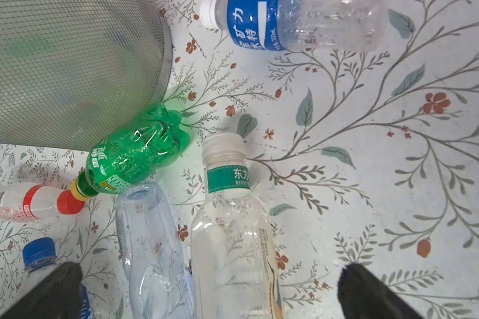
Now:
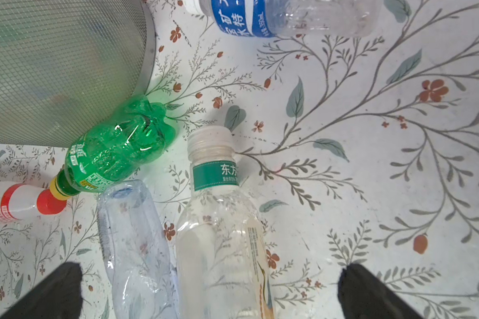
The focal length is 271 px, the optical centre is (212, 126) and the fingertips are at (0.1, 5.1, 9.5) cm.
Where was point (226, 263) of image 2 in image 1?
[237, 264]
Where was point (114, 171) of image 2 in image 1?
[131, 174]
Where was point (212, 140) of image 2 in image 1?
[225, 146]
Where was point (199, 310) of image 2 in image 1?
[211, 308]
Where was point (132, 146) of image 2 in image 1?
[150, 150]
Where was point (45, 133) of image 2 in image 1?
[69, 136]
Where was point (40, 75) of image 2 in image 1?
[68, 83]
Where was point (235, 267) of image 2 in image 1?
[246, 268]
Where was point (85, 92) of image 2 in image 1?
[108, 99]
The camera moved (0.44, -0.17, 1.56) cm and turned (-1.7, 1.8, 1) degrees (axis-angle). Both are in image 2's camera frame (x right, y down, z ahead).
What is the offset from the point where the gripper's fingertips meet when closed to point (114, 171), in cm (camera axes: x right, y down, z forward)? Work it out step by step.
In image 1: (131, 174)
Lens distortion: small
With the camera's turn undone = (131, 174) rotated by (1.7, -1.8, -1) degrees = (123, 168)
Disparity in x = 123 - 114 = 9 px, too small to triangulate
Depth ≈ 27.2 cm
Right of the camera ≈ -9.8 cm
Down from the camera ≈ 4.2 cm
From the fingertips = (right, down, depth) - fingertips = (-9.8, 4.2, 27.2) - (0.1, 5.1, 9.5) = (-9.9, -0.9, 17.7) cm
Between the fingers? no
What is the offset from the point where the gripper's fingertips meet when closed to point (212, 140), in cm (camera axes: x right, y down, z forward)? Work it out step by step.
In image 1: (225, 146)
Lens distortion: small
With the camera's turn undone = (225, 146) rotated by (1.7, -1.8, -1) degrees = (217, 138)
Disparity in x = 217 - 212 = 5 px, too small to triangulate
Depth ≈ 22.5 cm
Right of the camera ≈ 0.0 cm
Down from the camera ≈ 1.0 cm
From the fingertips = (right, down, depth) - fingertips = (0.0, 1.0, 22.5) - (0.1, 5.1, 9.5) = (-0.1, -4.1, 13.0) cm
Between the fingers? no
